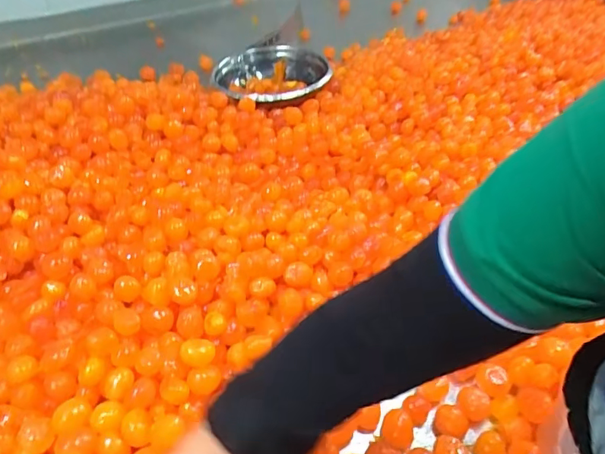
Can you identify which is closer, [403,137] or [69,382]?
[69,382]

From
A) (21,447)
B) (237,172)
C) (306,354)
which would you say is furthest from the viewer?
(237,172)

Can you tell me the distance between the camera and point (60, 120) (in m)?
0.725

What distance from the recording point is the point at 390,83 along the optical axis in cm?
90.4

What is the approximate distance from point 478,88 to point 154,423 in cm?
83.4

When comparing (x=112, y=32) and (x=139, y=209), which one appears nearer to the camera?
(x=139, y=209)

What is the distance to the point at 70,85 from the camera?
90.4 centimetres

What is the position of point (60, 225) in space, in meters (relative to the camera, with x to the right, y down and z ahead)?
(-0.312, -0.002, 0.590)

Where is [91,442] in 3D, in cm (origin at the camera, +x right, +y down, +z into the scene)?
(-17.8, 18.1, 38.3)

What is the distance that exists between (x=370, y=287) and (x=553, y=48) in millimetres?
1044

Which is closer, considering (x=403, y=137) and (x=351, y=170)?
(x=351, y=170)

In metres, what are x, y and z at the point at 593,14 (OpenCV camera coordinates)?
(0.856, -0.624, 1.355)

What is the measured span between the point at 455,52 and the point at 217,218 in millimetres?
738

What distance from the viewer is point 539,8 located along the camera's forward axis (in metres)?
1.348

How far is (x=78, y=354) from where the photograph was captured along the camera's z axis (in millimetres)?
449

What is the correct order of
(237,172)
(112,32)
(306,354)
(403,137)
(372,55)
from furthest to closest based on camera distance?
(112,32) > (372,55) > (403,137) > (237,172) > (306,354)

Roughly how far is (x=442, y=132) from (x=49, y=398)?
707mm

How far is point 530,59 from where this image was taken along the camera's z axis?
3.323 feet

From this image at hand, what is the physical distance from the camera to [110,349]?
0.458m

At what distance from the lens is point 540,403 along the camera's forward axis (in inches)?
16.82

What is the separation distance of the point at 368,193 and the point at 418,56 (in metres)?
0.471

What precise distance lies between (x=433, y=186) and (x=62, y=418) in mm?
540

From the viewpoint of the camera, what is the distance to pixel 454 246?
9.69 inches
